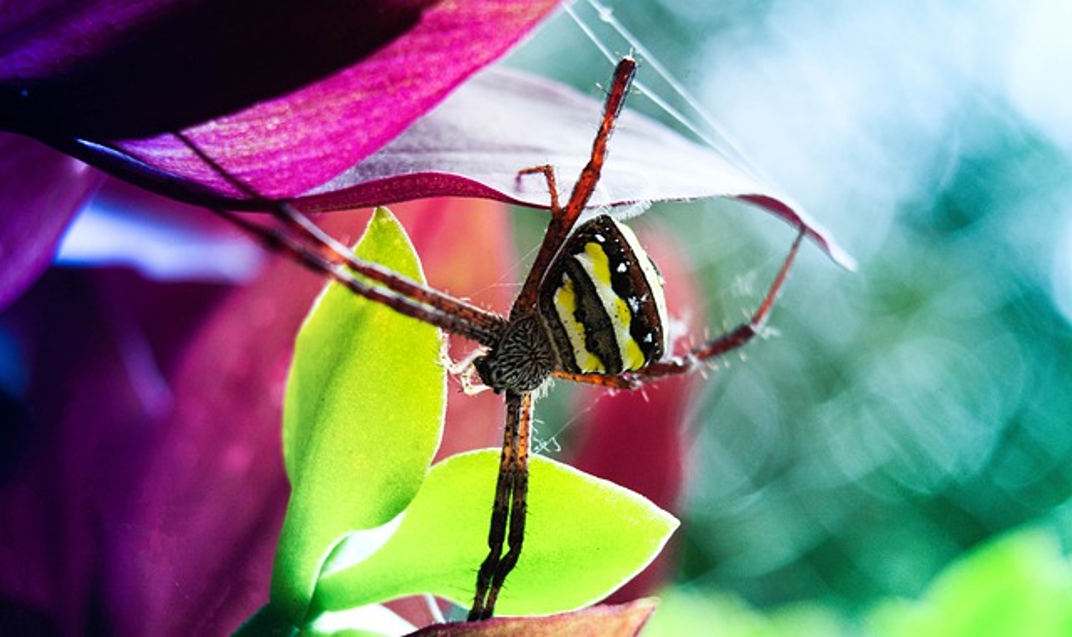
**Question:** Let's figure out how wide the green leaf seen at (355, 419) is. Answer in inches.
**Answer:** About 0.4 inches.

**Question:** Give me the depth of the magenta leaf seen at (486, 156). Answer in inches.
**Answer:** About 4.0 inches.

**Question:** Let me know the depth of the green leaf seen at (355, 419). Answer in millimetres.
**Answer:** About 106 millimetres.

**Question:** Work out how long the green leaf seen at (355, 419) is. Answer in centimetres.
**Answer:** About 2.5 centimetres.

